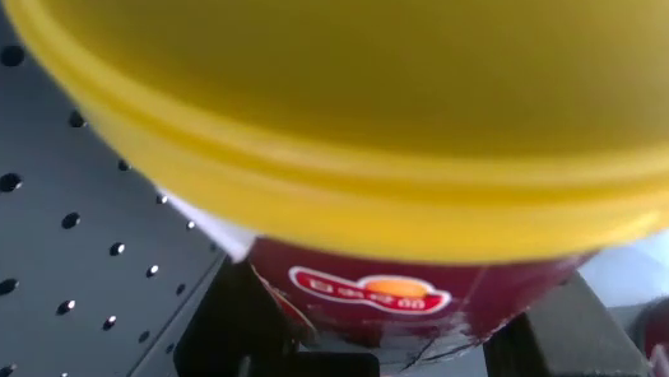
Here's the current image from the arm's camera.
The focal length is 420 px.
Estimate how far from the lens the surface at x=138, y=315 is. (in m)
0.181 m

How far into the scene is the surface at x=115, y=319, counting from the camera in m?
0.171 m

closest to cam between the surface at x=130, y=234 and the surface at x=18, y=339?
the surface at x=18, y=339

For this image, determine the depth of the surface at x=639, y=270. (in m)
0.239 m

How much is the distance from the surface at x=115, y=319 to the surface at x=138, y=315 in m?
0.011 m

Range to the surface at x=79, y=282 in m?
0.150 m

how far the surface at x=79, y=282 from the surface at x=18, y=339
(in m)
0.023 m

